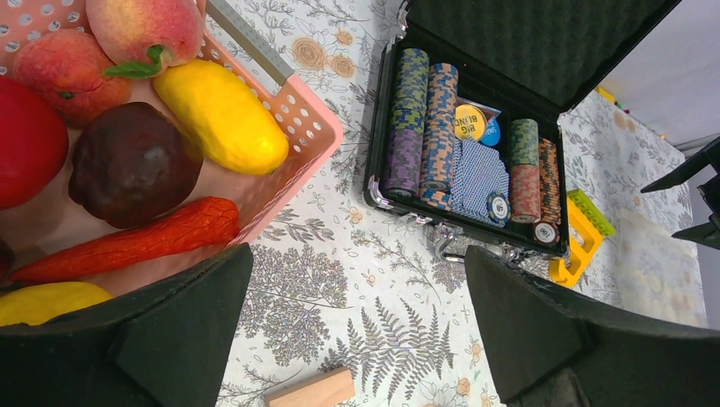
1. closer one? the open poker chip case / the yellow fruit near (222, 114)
The yellow fruit.
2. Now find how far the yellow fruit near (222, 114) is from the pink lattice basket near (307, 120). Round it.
Approximately 7 cm.
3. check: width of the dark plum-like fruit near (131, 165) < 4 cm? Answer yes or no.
No.
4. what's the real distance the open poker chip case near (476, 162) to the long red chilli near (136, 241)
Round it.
Approximately 36 cm.
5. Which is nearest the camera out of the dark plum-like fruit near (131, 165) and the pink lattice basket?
The dark plum-like fruit.
